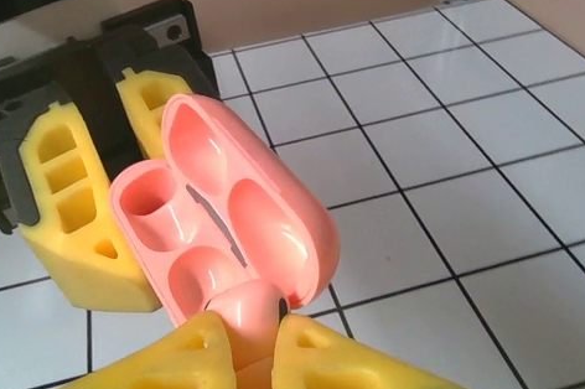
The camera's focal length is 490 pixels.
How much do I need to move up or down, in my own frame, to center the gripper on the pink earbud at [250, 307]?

Estimate: 0.009 meters up.

